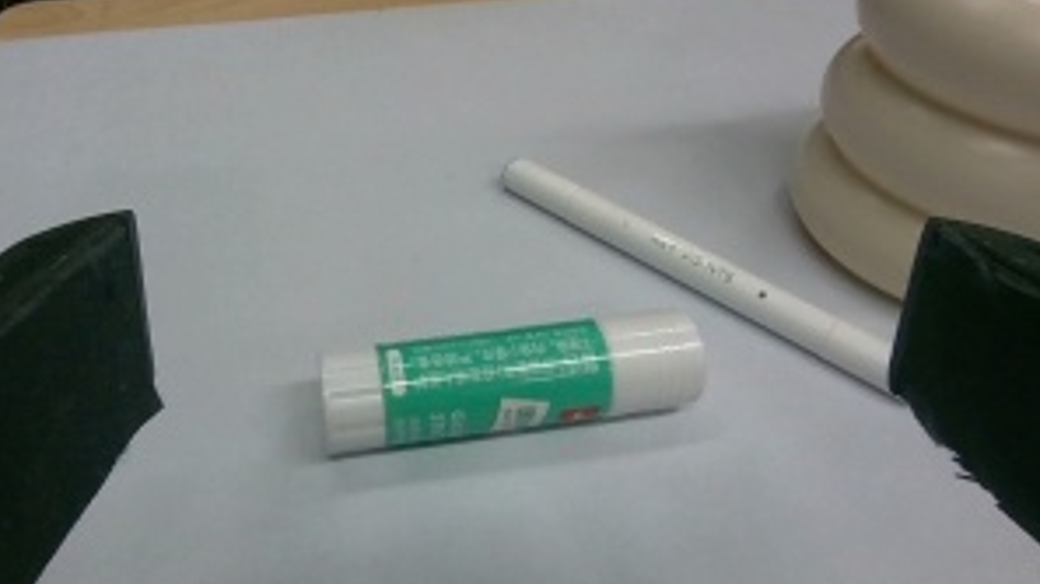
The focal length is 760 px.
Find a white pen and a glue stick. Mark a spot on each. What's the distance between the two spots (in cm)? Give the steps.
White pen: at (733, 288), depth ≈ 23.1 cm
Glue stick: at (414, 393), depth ≈ 18.0 cm
Difference across the image ≈ 9.7 cm
Depth difference = 23.1 - 18.0 = 5.1 cm
Straight-line distance = sqrt(difference across the image^2 + depth difference^2) = sqrt(9.7^2 + 5.1^2) = 11.0 cm
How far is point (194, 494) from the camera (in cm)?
18.0
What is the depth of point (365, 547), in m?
0.172
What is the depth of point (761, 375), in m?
0.216
